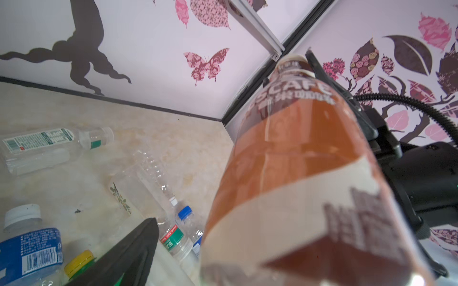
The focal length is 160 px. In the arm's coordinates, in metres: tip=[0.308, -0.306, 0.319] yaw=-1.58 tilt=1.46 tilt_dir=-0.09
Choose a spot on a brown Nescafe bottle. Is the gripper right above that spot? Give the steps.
Brown Nescafe bottle: at (307, 238)
Where the gripper would land: below the image
Error right in the image ≈ -0.024 m
Error up in the image ≈ -0.033 m, after correcting for the viewing angle (in raw pixels, the point is above the landing spot)
Image right, in the arm's axes = (cos(yaw), sin(yaw)) = (cos(-1.58), sin(-1.58)) = (-0.009, -1.000)
Image up, in the arm's axes = (-sin(yaw), cos(yaw)) = (1.000, -0.009)
Move = error right × image right + error up × image up = -0.024 × (-0.009, -1.000) + (-0.033) × (1.000, -0.009) = (-0.033, 0.024) m
New position = tip + move = (0.308, -0.306) + (-0.033, 0.024) = (0.275, -0.282) m
Length of the move = √((-0.033)² + 0.024²) = 0.041 m
Lined up (within 0.02 m)? 0.041 ≥ 0.02, so no
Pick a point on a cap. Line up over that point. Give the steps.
Cap: at (186, 211)
Where the gripper would land: below the image
Error right in the image ≈ 0.079 m
Error up in the image ≈ 0.174 m
Image right, in the arm's axes = (cos(yaw), sin(yaw)) = (cos(-1.58), sin(-1.58)) = (-0.009, -1.000)
Image up, in the arm's axes = (-sin(yaw), cos(yaw)) = (1.000, -0.009)
Move = error right × image right + error up × image up = 0.079 × (-0.009, -1.000) + 0.174 × (1.000, -0.009) = (0.173, -0.081) m
New position = tip + move = (0.308, -0.306) + (0.173, -0.081) = (0.481, -0.387) m
Length of the move = √(0.173² + (-0.081)²) = 0.191 m
Already lined up (within 0.02 m)? 0.191 ≥ 0.02, so no
